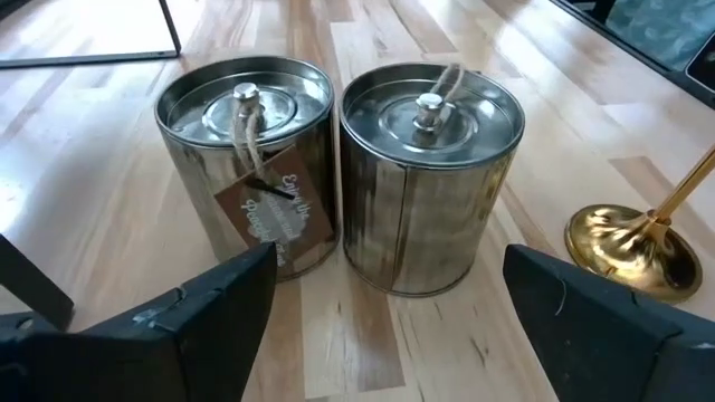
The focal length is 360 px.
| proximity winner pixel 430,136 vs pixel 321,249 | pixel 430,136 |
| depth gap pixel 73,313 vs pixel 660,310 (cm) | 11.6 |
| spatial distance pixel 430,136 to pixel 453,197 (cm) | 2.6 |
